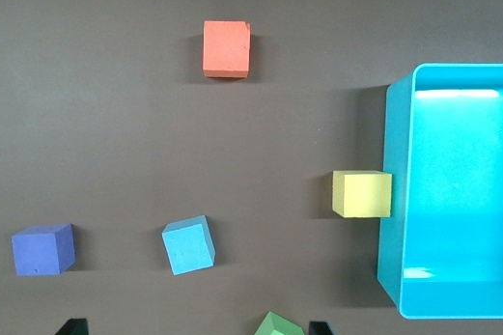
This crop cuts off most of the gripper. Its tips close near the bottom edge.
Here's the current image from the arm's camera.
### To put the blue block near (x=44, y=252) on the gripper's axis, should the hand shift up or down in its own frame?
For pointing at the blue block near (x=44, y=252), the required vertical shift in the gripper's own frame is down.

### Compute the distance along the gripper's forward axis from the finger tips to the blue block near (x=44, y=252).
Still 35.2 centimetres.

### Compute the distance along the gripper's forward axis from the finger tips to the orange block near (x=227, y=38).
Still 33.8 centimetres.

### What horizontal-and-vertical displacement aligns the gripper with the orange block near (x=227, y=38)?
Move 1.5 centimetres to the right and 22.0 centimetres up.

